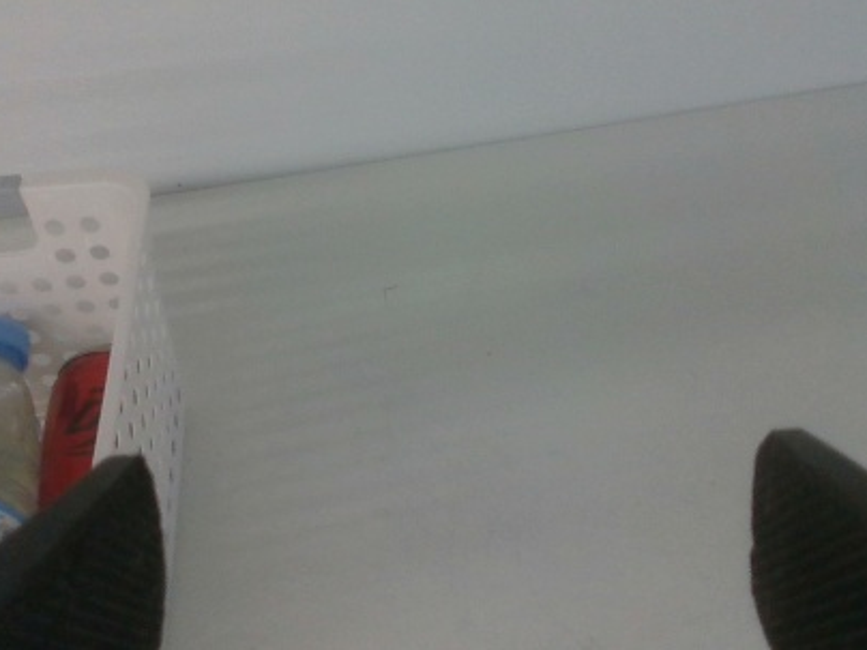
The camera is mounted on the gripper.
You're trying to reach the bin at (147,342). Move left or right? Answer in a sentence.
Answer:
To reach the bin at (147,342), the hand has to go left.
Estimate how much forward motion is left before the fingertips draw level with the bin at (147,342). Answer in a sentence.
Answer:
Counting only the direction the gripper points, the bin at (147,342) is ahead of the jaw tips by 9.9 in.
